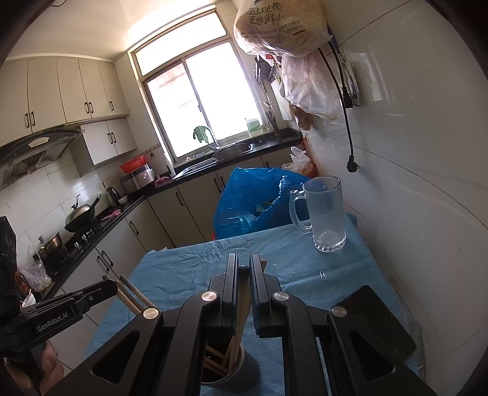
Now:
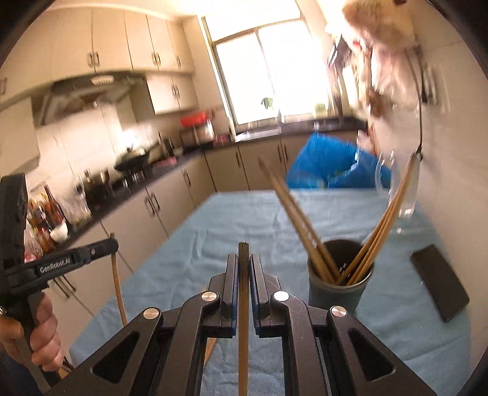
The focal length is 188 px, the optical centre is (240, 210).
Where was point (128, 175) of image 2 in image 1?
[78, 234]
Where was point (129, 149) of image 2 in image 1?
[74, 207]
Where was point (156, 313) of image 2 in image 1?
on the gripper
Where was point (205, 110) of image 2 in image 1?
[143, 150]
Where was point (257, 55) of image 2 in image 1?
[186, 85]
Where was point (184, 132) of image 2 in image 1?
[124, 180]
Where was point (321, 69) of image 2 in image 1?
[251, 87]
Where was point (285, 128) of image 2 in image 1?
[220, 156]
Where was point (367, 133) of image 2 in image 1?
[303, 144]
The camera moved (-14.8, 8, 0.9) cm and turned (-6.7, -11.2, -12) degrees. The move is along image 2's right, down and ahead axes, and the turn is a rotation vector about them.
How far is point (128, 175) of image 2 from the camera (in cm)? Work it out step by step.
In image 1: (78, 234)
Lens distortion: too large to triangulate
Depth by eye ≈ 123.1 cm
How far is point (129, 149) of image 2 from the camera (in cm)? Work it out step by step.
In image 1: (74, 207)
Lens distortion: too large to triangulate
Depth by eye ≈ 122.9 cm
